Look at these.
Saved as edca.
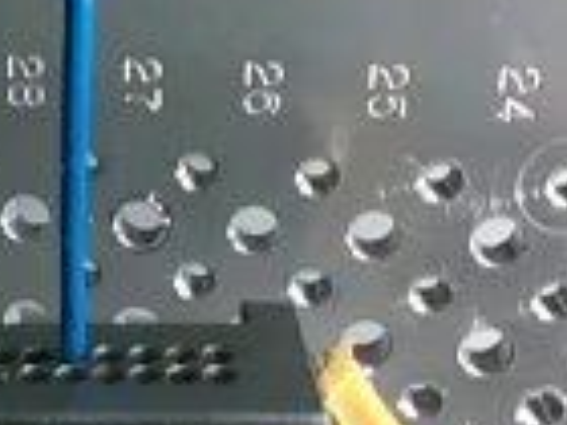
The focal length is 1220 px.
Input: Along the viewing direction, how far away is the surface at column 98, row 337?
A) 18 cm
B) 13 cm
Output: B
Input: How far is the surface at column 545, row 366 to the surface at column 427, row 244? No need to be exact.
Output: 3 cm
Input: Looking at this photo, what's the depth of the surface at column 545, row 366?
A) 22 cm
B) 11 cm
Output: A
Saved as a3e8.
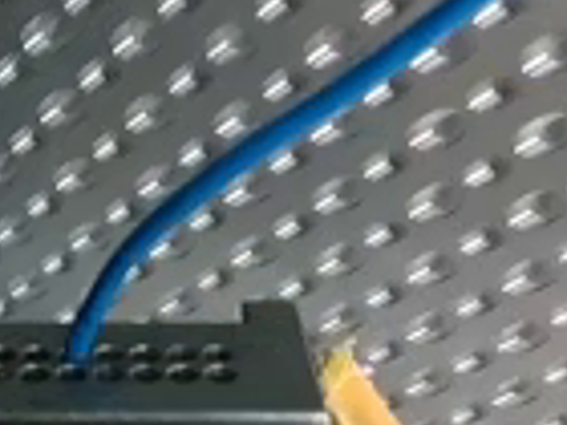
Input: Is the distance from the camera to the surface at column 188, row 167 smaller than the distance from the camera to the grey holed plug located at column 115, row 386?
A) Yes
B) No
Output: B
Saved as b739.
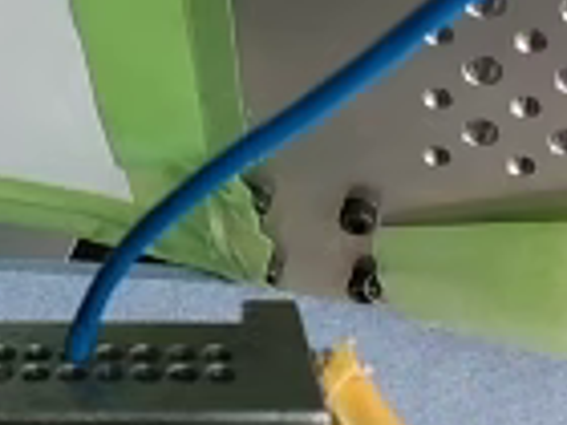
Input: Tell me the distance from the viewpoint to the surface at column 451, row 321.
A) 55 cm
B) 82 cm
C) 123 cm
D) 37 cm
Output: D
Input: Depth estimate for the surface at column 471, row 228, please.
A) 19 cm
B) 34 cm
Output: B
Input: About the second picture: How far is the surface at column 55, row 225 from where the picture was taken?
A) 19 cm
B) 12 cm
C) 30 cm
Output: C
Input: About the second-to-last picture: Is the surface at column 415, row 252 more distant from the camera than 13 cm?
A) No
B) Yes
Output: B
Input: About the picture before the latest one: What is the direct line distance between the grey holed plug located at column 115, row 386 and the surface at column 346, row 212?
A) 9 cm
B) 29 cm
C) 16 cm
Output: C
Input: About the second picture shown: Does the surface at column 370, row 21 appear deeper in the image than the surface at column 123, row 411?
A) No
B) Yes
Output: B
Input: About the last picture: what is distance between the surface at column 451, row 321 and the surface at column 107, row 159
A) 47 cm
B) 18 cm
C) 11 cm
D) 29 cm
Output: C
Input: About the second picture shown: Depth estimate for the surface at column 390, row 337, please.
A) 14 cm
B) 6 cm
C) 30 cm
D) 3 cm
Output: C
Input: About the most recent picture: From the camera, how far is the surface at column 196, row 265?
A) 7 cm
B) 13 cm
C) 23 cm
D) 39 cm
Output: D
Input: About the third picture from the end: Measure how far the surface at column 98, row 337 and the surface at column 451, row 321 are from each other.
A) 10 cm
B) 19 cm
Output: A
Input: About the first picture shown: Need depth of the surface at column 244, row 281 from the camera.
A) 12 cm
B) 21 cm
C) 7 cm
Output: B
